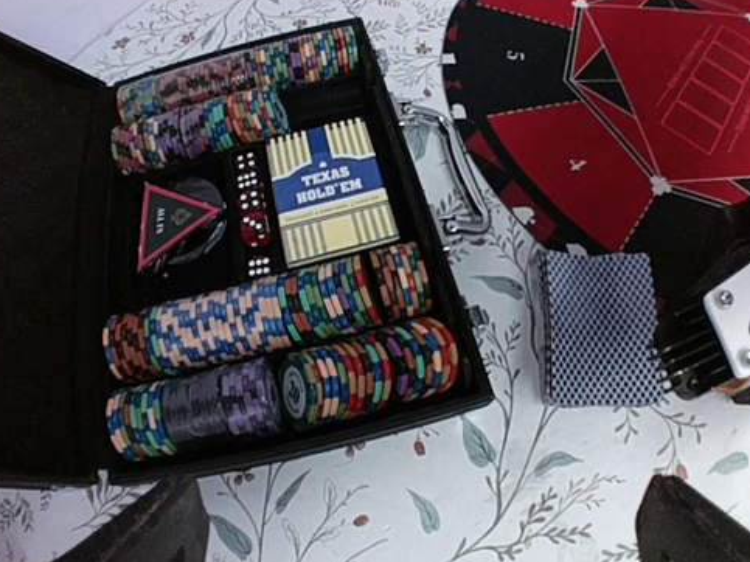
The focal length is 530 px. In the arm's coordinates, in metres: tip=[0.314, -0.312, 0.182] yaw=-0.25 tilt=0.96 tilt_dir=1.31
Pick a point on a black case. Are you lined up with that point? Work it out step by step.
Black case: pixel (33, 228)
Spot straight below the gripper: (419, 515)
Error right in the picture ≈ -0.234 m
Error up in the picture ≈ 0.135 m
Picture right, in the arm's axes = (cos(yaw), sin(yaw)) = (cos(-0.25), sin(-0.25)) = (0.969, -0.247)
Picture up, in the arm's axes = (-sin(yaw), cos(yaw)) = (0.247, 0.969)
Move = error right × picture right + error up × picture up = -0.234 × (0.969, -0.247) + 0.135 × (0.247, 0.969) = (-0.193, 0.189) m
New position = tip + move = (0.314, -0.312) + (-0.193, 0.189) = (0.121, -0.123) m
Distance to move = √((-0.193)² + 0.189²) = 0.270 m
Lined up (within 0.02 m)? 0.270 ≥ 0.02, so no
